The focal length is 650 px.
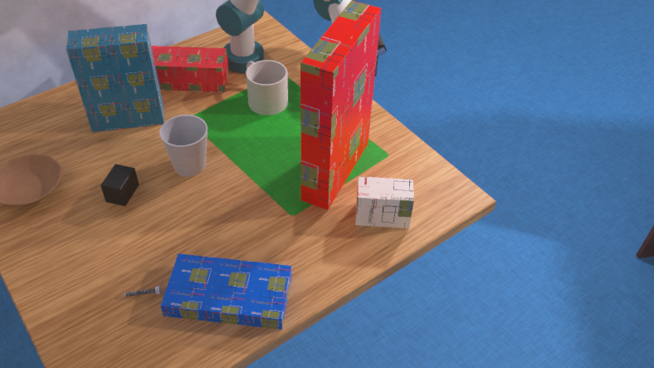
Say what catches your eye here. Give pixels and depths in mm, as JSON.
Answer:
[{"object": "box", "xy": [116, 76], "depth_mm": 1240}, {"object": "mug", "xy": [269, 94], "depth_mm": 1335}, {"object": "bowl", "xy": [25, 179], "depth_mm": 1225}]

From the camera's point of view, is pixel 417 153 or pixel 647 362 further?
pixel 647 362

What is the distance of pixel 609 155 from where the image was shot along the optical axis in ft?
7.40

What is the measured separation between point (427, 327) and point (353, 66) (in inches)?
37.60

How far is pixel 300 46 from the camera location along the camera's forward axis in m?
1.55

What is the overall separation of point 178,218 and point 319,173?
0.884 feet

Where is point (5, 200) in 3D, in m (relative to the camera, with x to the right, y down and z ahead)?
(-0.584, 0.030, 1.178)

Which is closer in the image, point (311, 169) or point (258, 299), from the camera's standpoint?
point (258, 299)

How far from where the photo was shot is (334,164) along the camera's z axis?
1.14 m

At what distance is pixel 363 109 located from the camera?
120.2 centimetres

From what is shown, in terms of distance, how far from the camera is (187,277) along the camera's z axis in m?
1.05

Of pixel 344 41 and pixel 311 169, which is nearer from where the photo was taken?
pixel 344 41

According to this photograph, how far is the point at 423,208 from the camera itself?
1.21 metres

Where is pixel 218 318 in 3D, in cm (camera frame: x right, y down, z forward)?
(-17.0, 21.1, 102.2)

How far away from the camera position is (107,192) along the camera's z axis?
1.17 metres

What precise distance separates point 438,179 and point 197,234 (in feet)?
1.54

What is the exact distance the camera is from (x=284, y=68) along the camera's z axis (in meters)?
1.36

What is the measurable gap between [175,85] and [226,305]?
592 mm
